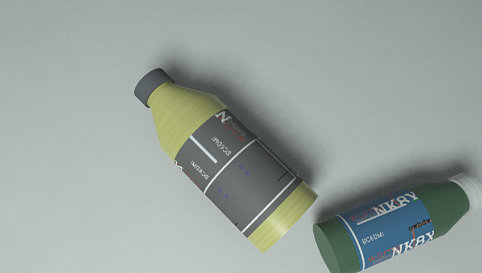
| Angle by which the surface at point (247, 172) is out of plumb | 89° |
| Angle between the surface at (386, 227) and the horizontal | 4° |
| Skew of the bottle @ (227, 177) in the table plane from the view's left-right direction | 45° |
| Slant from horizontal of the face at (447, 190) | 33° |
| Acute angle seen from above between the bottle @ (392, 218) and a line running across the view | 21° |
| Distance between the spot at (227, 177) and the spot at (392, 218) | 11.9cm |
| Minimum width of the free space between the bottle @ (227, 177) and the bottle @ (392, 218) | 1.3cm |
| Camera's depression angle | 74° |
